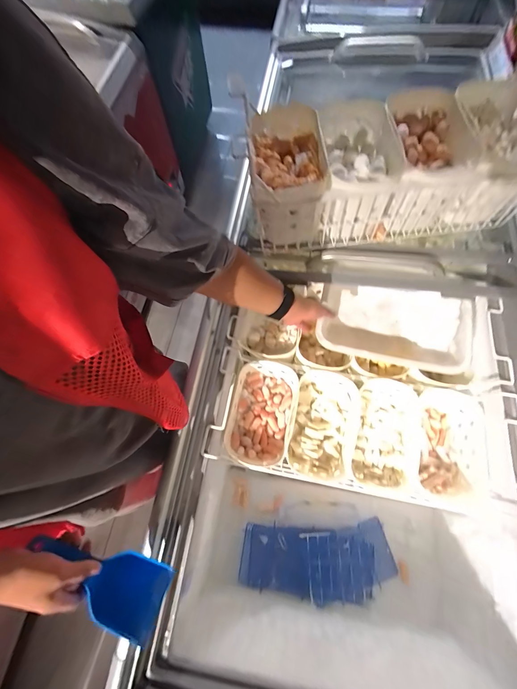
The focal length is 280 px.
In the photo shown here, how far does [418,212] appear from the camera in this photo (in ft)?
2.247

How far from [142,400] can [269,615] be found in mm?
660

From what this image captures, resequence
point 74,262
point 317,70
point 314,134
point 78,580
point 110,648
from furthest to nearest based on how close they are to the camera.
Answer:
point 317,70 → point 110,648 → point 314,134 → point 78,580 → point 74,262

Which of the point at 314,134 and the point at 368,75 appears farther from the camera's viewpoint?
the point at 368,75

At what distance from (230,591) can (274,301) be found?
0.761 metres

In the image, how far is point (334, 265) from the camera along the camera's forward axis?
77.4cm

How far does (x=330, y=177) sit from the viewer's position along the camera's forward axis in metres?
0.574

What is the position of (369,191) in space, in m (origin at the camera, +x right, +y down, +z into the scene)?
(0.235, -0.323, 0.597)

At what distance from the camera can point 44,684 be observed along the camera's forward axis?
1.206 metres

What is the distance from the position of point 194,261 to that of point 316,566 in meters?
0.889

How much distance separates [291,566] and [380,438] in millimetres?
441

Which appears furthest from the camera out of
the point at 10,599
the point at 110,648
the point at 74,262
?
the point at 110,648

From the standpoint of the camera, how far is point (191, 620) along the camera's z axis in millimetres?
606

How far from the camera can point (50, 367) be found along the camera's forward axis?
0.807ft

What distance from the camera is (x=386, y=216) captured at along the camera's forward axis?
2.236ft

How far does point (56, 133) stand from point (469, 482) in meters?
0.971

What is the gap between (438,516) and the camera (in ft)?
2.600

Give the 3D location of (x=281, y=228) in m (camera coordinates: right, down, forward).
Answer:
(0.054, -0.273, 0.662)

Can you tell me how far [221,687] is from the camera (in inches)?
18.48

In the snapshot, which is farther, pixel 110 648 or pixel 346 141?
pixel 110 648

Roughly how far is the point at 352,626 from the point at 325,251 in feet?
3.022

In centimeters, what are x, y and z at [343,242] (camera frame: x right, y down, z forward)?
(21.9, -26.2, 73.0)

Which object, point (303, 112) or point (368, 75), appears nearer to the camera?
point (303, 112)
